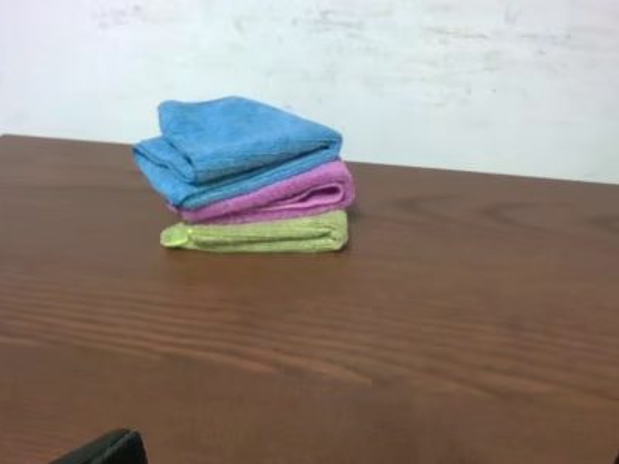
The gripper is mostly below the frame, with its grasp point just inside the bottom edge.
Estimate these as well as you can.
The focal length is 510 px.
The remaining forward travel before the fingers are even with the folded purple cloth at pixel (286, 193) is 34.9 centimeters.
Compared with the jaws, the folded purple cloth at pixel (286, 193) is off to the left.
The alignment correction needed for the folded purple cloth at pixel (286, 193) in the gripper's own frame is 7.6 centimeters left and 5.1 centimeters down.
